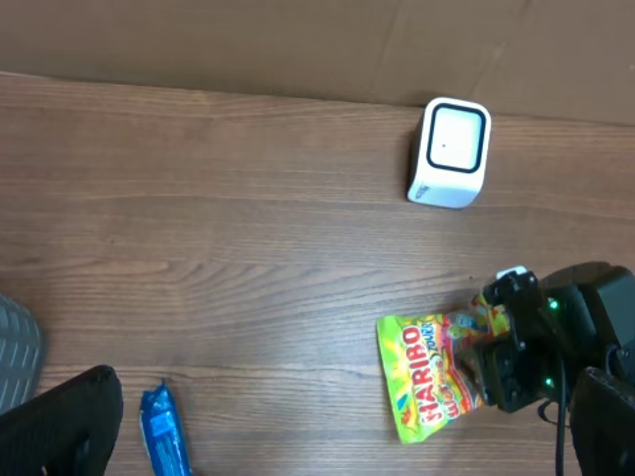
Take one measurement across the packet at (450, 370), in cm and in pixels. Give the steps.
True size ≈ 12.0 cm
Edge pixels: (439, 314), (460, 415)
Size in pixels = √((460 - 439)² + (415 - 314)²) = 103 px
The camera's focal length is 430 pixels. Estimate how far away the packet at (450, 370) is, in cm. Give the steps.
Depth = focal length · true size / size in pixels = 430 · 12.0 / 103 = 50.1 cm
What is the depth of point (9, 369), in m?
0.380
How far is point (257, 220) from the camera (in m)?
0.559
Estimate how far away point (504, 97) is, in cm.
63.9
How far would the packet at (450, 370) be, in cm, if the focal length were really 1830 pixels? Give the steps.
Depth = focal length · true size / size in pixels = 1830 · 12.0 / 103 = 213.2 cm
